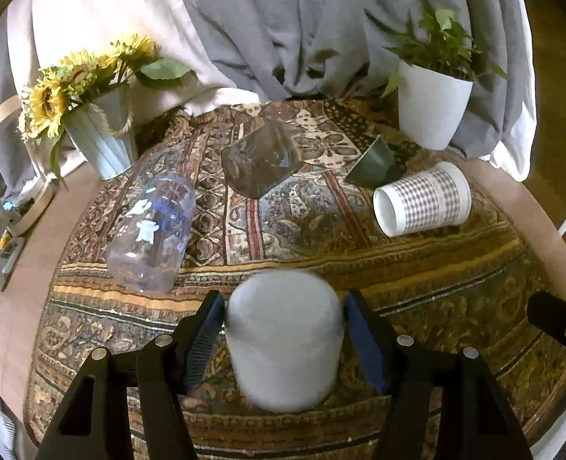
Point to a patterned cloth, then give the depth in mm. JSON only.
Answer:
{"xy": [422, 280], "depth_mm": 196}

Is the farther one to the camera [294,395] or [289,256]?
[289,256]

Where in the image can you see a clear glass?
(262, 162)

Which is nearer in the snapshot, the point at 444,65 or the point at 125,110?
the point at 444,65

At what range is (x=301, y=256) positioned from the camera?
22.7 centimetres

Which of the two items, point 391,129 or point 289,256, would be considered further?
point 391,129

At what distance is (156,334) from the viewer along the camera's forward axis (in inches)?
6.94

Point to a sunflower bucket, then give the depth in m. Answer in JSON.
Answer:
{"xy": [101, 137], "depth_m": 0.307}

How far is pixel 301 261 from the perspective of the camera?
8.78 inches

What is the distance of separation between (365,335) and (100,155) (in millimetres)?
481

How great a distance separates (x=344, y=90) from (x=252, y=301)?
0.478 meters

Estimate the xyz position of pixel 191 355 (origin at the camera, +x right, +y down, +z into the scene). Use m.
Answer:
(-0.032, 0.044, 0.070)

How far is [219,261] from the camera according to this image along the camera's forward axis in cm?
22.9

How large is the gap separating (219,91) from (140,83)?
0.185 meters

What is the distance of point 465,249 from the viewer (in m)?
0.213

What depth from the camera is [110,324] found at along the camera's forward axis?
0.180 meters

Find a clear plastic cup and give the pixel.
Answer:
[153, 226]

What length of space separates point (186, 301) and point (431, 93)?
17.40 inches

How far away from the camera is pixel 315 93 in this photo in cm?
46.1

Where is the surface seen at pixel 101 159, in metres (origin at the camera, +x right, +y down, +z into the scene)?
(-0.344, -0.134, 0.338)

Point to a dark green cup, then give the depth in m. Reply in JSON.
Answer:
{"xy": [372, 164], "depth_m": 0.250}

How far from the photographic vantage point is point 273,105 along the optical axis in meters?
0.456

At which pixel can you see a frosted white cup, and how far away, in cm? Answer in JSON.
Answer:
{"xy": [285, 338], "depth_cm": 9.4}
